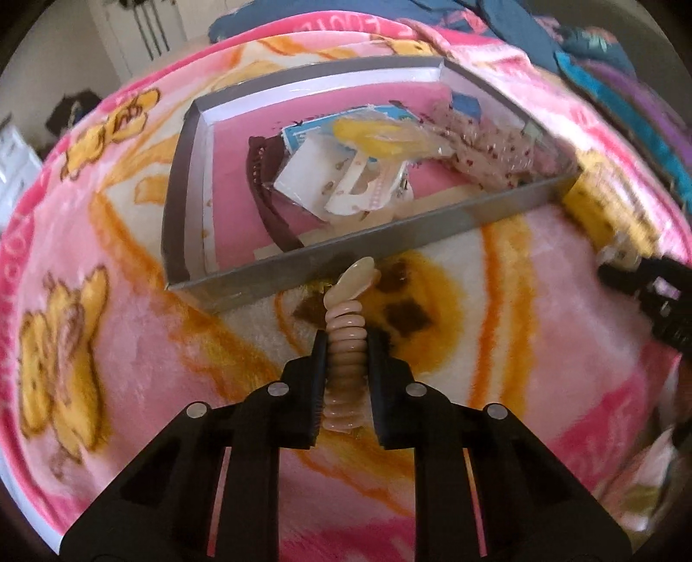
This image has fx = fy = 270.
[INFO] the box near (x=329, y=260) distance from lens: 13 centimetres
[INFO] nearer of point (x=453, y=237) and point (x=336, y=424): point (x=336, y=424)
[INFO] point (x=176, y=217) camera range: 13 centimetres
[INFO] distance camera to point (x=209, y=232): 16 centimetres
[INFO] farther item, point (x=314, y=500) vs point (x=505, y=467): point (x=314, y=500)
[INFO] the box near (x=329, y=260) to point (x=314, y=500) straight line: 12 centimetres
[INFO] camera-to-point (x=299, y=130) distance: 21 centimetres
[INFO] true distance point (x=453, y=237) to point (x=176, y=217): 17 centimetres
